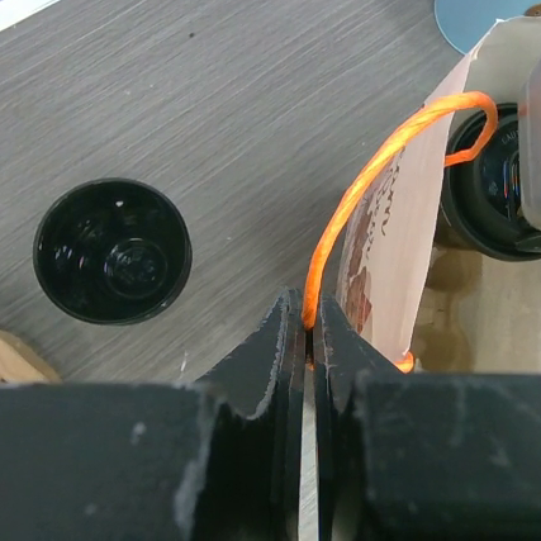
Based on the image, should the gripper go left or right to retreat from the paper bag at 482,313? Answer: left
To bring the paper bag at 482,313 to the black cup at 112,256, should the robot move it toward the left or the right side of the image? Answer: left
